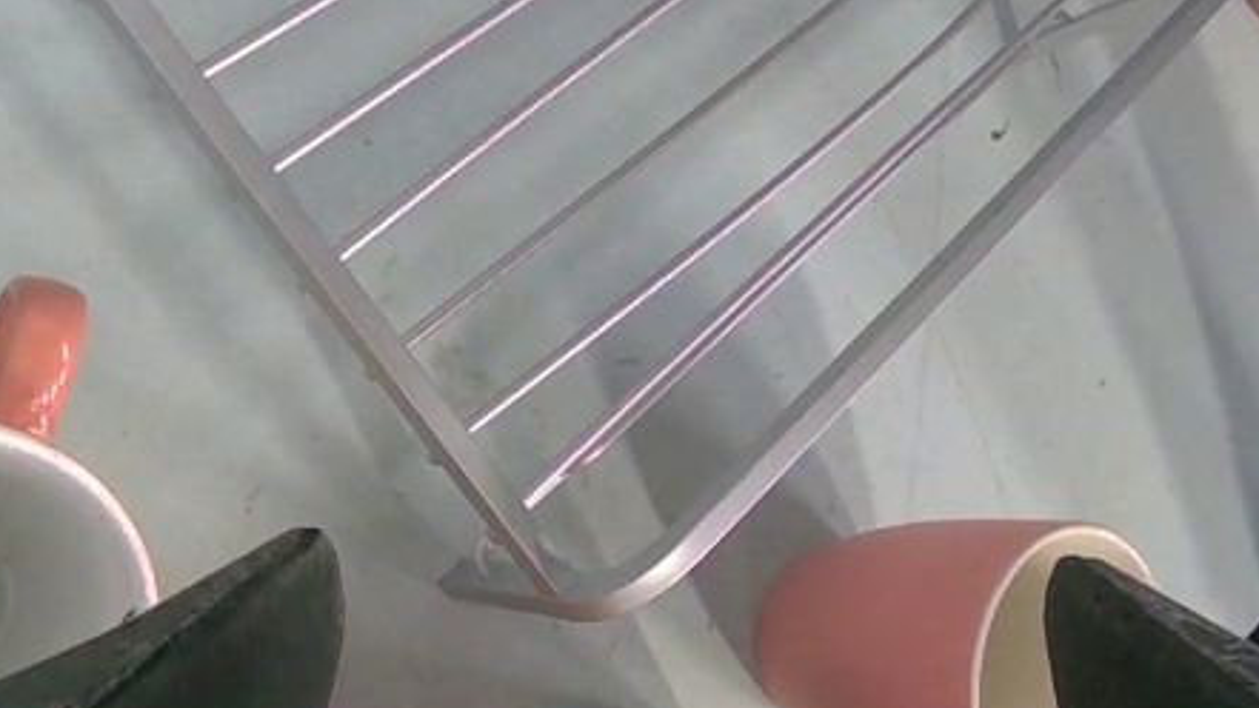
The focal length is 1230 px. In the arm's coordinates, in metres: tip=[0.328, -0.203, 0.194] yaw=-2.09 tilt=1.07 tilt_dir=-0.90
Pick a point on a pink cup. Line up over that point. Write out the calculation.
Pink cup: at (900, 643)
Going straight down, the gripper lands at: (270, 551)
Gap right in the picture ≈ 0.143 m
Gap up in the picture ≈ -0.024 m
Picture right, in the arm's axes = (cos(yaw), sin(yaw)) = (cos(-2.09), sin(-2.09)) = (-0.496, -0.868)
Picture up, in the arm's axes = (-sin(yaw), cos(yaw)) = (0.868, -0.496)
Move = gap right · picture right + gap up · picture up = 0.143 · (-0.496, -0.868) + (-0.024) · (0.868, -0.496) = (-0.092, -0.112) m
Target = tip + move = (0.328, -0.203) + (-0.092, -0.112) = (0.236, -0.315) m
Length of the move = √((-0.092)² + (-0.112)²) = 0.145 m
Lined up already (within 0.02 m)? 0.145 ≥ 0.02, so no
